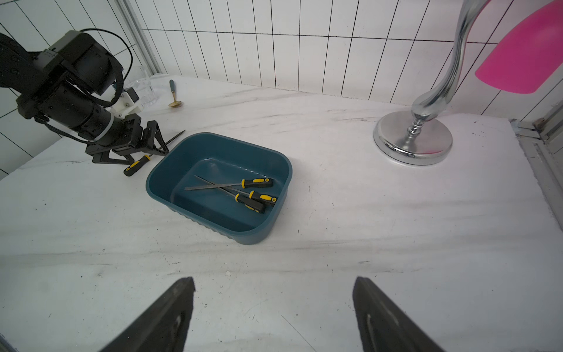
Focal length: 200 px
Would moving the gripper 0.22 metres in its pointing direction leave it still before the dark teal storage box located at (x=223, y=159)?
Answer: yes
gripper has to go right for the chrome stand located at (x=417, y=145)?
Answer: yes
From the fingertips, how far forward (along the gripper axis) is the chrome stand?
Answer: Looks like 0.329 metres.
